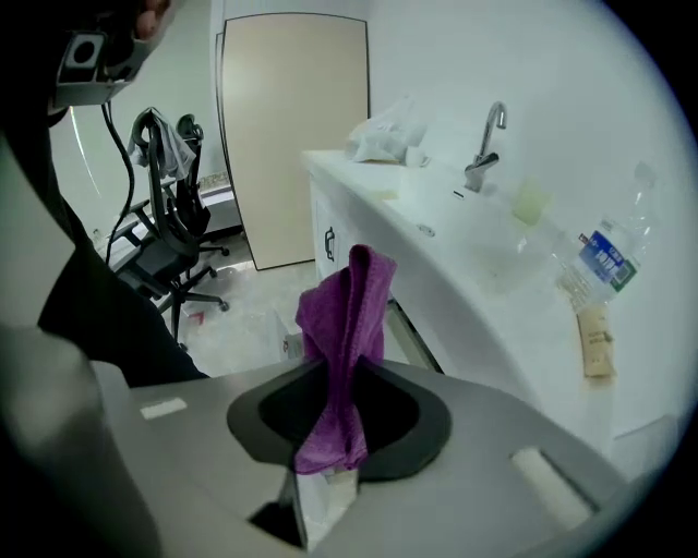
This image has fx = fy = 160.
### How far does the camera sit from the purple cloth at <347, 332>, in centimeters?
I'd say 10 centimeters.

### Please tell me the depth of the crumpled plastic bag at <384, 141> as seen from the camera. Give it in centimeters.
Estimated at 52 centimeters.

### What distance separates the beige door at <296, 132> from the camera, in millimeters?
Depth: 771 millimeters.

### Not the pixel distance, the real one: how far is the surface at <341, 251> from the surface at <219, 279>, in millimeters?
Looks like 1229 millimeters.

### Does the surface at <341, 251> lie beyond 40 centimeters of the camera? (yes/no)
yes

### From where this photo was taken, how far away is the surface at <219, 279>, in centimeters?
I'd estimate 117 centimeters.

